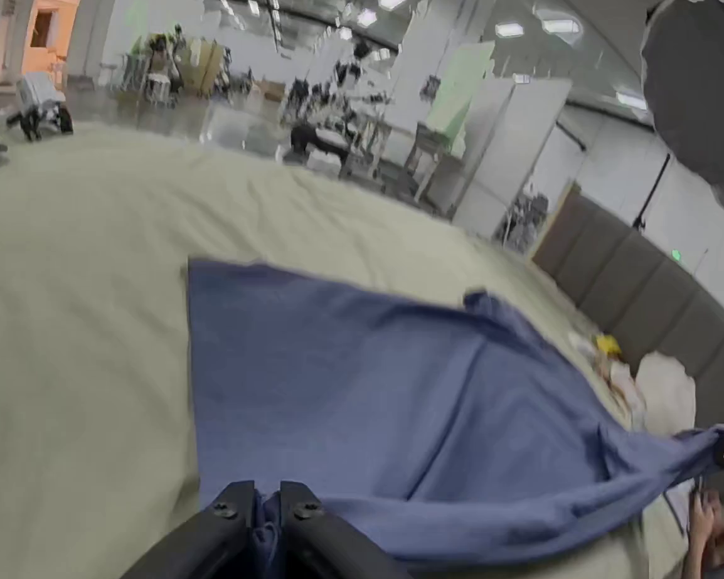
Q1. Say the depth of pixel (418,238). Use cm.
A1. In camera coordinates, pixel (418,238) has a depth of 87.4 centimetres.

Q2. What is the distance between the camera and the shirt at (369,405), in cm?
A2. The estimated depth of the shirt at (369,405) from the camera is 28.4 centimetres.

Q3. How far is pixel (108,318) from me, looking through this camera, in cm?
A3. Pixel (108,318) lies at roughly 24.5 centimetres from the camera.

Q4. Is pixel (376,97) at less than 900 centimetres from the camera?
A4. yep

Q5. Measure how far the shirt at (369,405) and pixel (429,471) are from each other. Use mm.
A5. A string stretched from the shirt at (369,405) to pixel (429,471) would measure 73 millimetres.

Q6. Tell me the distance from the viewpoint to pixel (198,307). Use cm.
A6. Measured from the camera, pixel (198,307) is 30.6 centimetres away.

